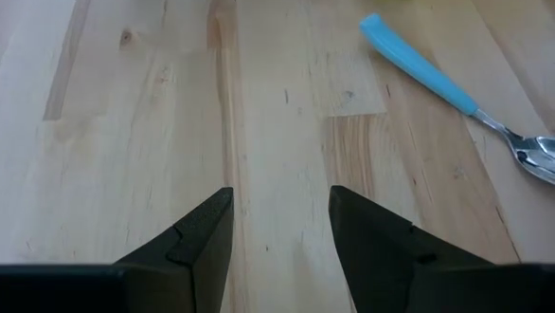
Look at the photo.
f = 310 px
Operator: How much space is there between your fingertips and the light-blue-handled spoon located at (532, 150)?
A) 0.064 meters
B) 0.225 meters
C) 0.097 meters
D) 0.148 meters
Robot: D) 0.148 meters
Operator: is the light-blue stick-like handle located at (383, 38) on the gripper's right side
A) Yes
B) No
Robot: A) Yes
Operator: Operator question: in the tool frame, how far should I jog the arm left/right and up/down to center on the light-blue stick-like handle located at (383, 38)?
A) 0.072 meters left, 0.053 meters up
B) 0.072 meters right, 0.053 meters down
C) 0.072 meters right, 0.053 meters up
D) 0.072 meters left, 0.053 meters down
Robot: C) 0.072 meters right, 0.053 meters up
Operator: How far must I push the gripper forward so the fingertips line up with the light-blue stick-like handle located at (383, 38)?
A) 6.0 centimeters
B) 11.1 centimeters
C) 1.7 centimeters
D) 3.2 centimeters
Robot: B) 11.1 centimeters
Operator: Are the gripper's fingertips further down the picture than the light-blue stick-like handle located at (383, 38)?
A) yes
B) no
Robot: A) yes
